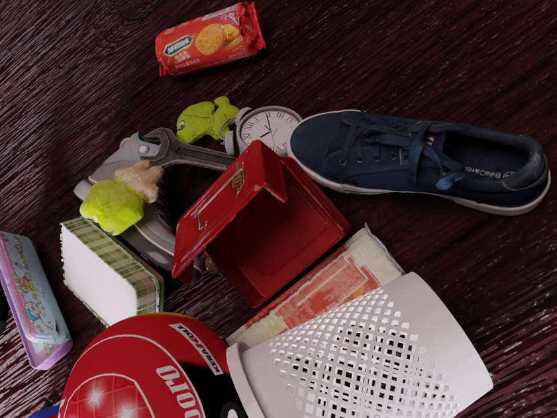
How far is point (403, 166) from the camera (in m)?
0.606
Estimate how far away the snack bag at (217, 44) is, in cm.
91.0
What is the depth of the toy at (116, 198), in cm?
81.0
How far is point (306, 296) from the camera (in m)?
0.704
